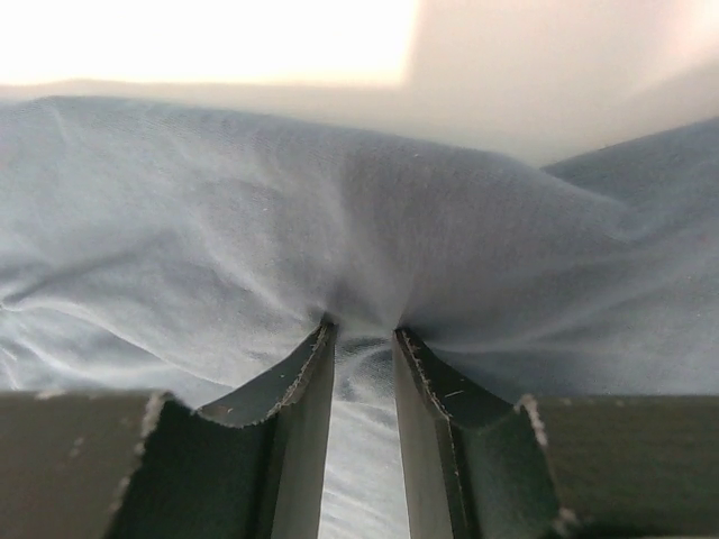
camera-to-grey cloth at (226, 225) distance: 15.4 cm.
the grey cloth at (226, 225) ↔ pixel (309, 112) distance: 5.2 cm.
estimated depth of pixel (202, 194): 15.1 cm.
